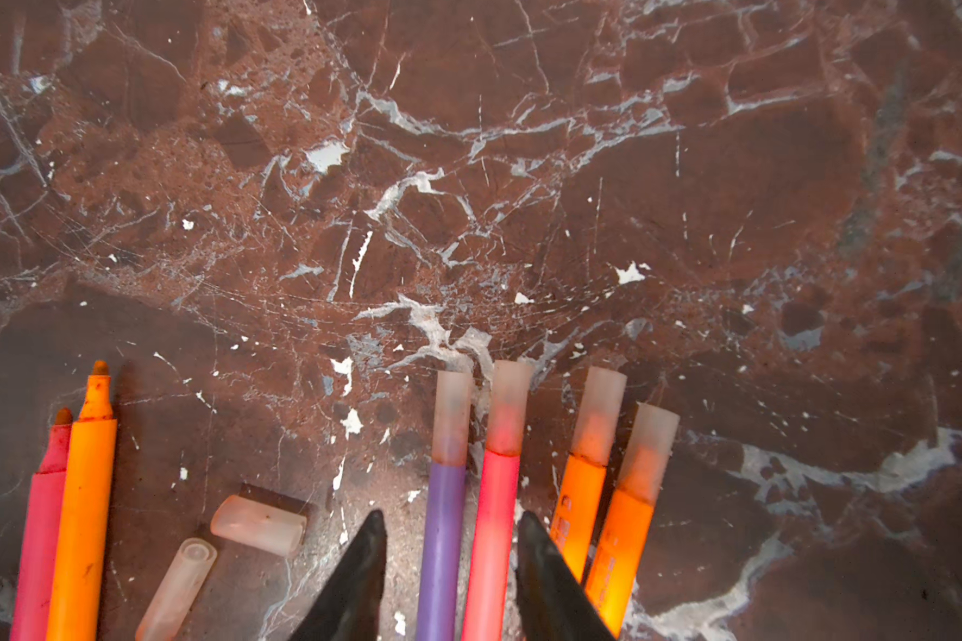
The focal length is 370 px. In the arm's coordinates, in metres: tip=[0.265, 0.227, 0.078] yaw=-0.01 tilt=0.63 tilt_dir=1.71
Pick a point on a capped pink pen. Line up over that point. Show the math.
Capped pink pen: at (494, 514)
Going straight down, the gripper lands at: (457, 472)
Error right in the picture ≈ 0.014 m
Error up in the picture ≈ -0.015 m
Picture right, in the arm's axes = (cos(yaw), sin(yaw)) = (cos(-0.01), sin(-0.01)) = (1.000, -0.010)
Picture up, in the arm's axes = (-sin(yaw), cos(yaw)) = (0.010, 1.000)
Move = error right · picture right + error up · picture up = 0.014 · (1.000, -0.010) + (-0.015) · (0.010, 1.000) = (0.014, -0.015) m
Target = tip + move = (0.265, 0.227) + (0.014, -0.015) = (0.279, 0.212) m
Length of the move = √(0.014² + (-0.015)²) = 0.021 m
Lined up before moving (within 0.02 m)? 0.021 ≥ 0.02, so no
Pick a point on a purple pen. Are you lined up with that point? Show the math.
Purple pen: at (441, 531)
Going straight down, the gripper lands at: (457, 472)
Error right in the picture ≈ -0.007 m
Error up in the picture ≈ -0.021 m
Picture right, in the arm's axes = (cos(yaw), sin(yaw)) = (cos(-0.01), sin(-0.01)) = (1.000, -0.010)
Picture up, in the arm's axes = (-sin(yaw), cos(yaw)) = (0.010, 1.000)
Move = error right · picture right + error up · picture up = -0.007 · (1.000, -0.010) + (-0.021) · (0.010, 1.000) = (-0.007, -0.021) m
Target = tip + move = (0.265, 0.227) + (-0.007, -0.021) = (0.258, 0.206) m
Length of the move = √((-0.007)² + (-0.021)²) = 0.022 m
Lined up (within 0.02 m)? 0.022 ≥ 0.02, so no
